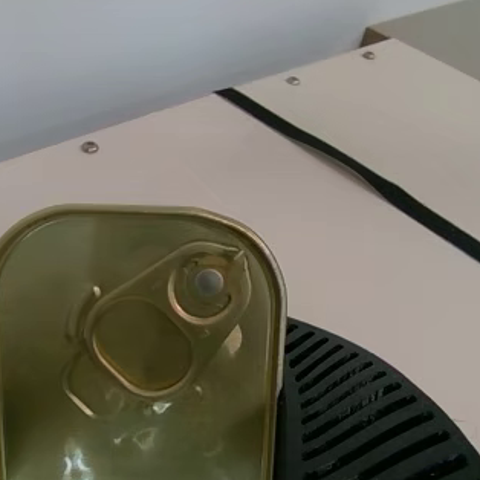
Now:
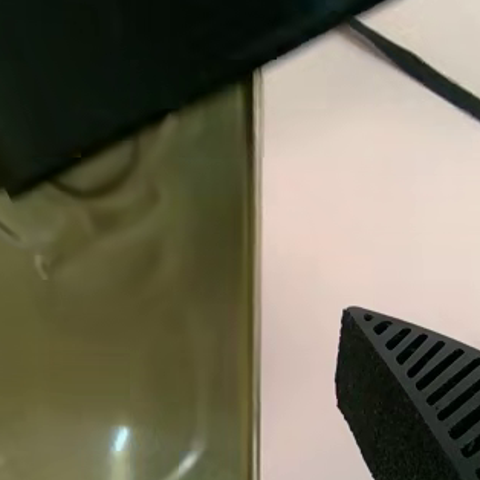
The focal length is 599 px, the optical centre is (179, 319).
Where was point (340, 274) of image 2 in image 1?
hidden
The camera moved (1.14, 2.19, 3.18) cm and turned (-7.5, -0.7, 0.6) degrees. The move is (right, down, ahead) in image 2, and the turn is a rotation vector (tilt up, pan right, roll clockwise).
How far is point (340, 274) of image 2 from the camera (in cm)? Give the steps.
In image 1: hidden, so can't triangulate
Estimated depth ≈ 31.3 cm
